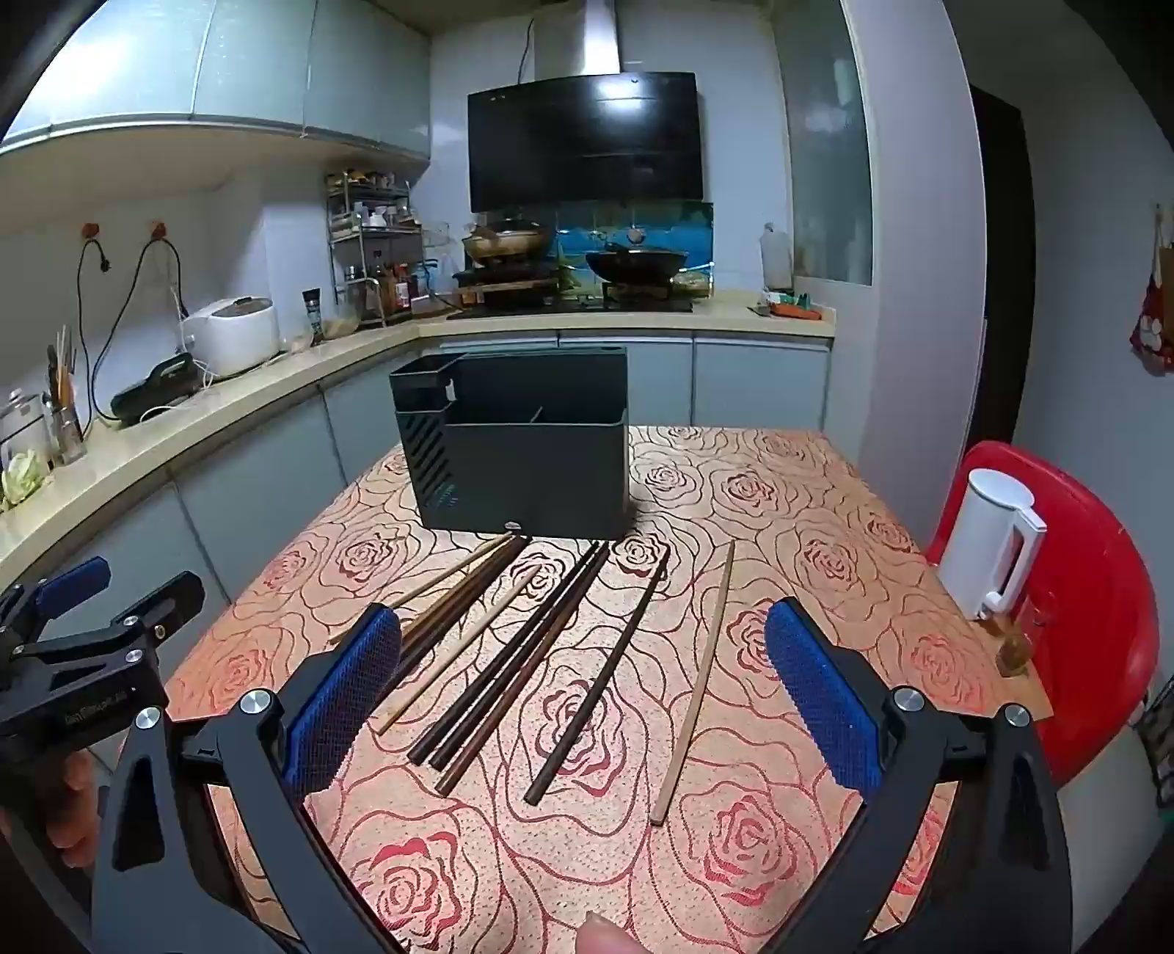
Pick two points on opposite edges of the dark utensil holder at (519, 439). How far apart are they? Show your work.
Physical size: about 15.8 cm
Edges: (507, 353), (513, 523)
Size in pixels = sqrt((513 - 507)^2 + (523 - 353)^2) = 170 px
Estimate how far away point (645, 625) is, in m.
0.315
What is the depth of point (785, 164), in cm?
125.5
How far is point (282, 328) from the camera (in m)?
1.095
